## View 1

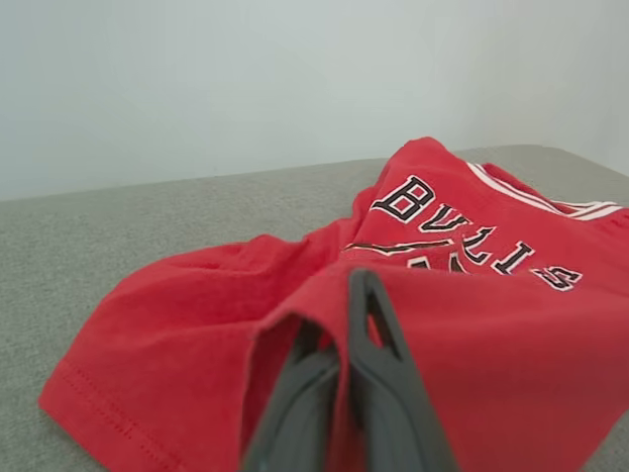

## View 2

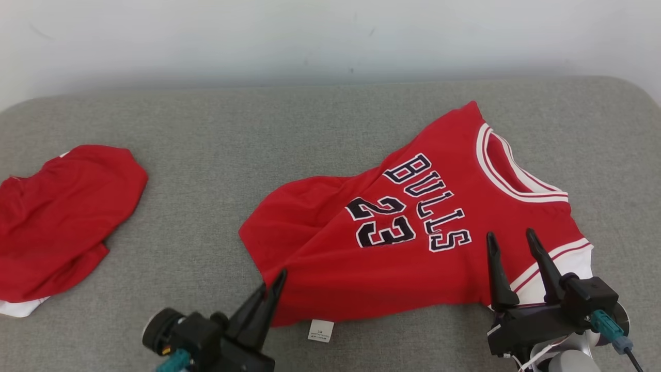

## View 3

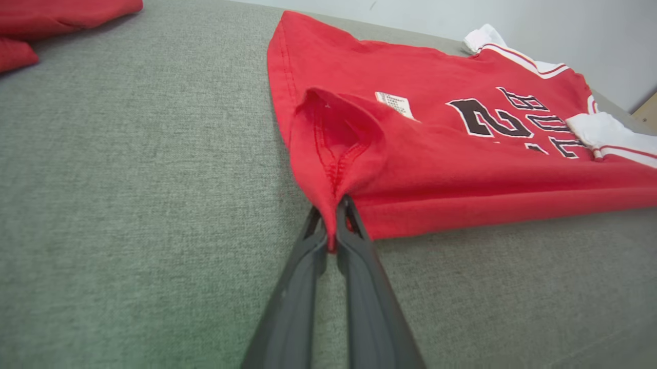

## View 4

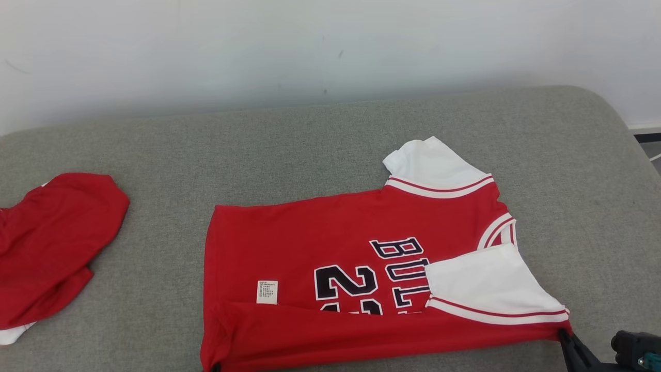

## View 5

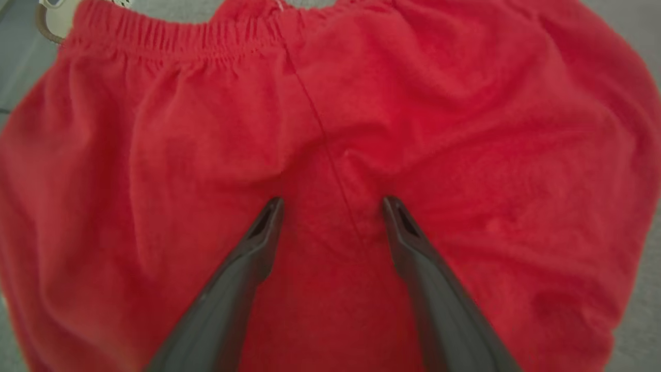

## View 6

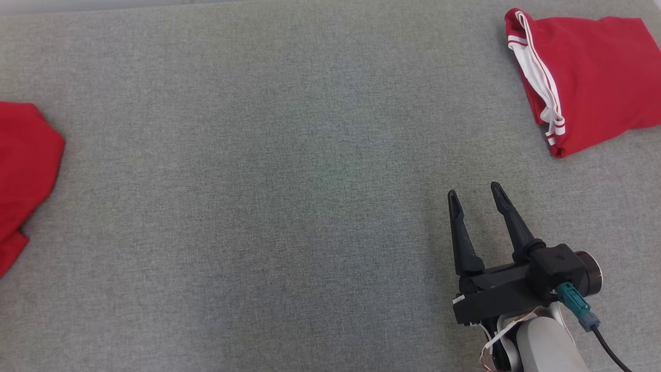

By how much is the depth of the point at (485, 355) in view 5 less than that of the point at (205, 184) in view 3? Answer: 2.6 inches
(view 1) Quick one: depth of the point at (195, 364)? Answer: 7.5 inches
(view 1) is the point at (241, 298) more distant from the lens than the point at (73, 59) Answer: no
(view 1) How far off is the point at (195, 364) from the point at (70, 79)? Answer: 16.1 inches
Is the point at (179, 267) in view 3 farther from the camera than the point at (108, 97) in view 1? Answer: no
